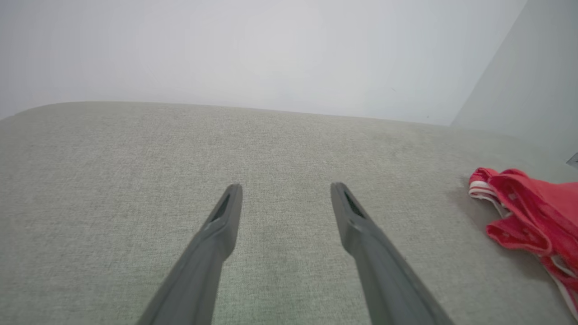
For the pale wall at (271, 50) and the garment at (533, 212), whose distance to the camera is larger? That's the pale wall.
camera to the point at (466, 165) distance pls
In centimetres, please. No need to be exact. I'd say 32 cm.
depth of the point at (281, 87)
In centimetres, please. No need to be exact. The camera is 54 cm from the point at (281, 87).
Give me the depth of the point at (44, 214). In centimetres, please. No need to be exact. 17 cm or so.
How far from the camera would you say the point at (349, 294) is? In centimetres, please. No need to be exact. 16 cm.
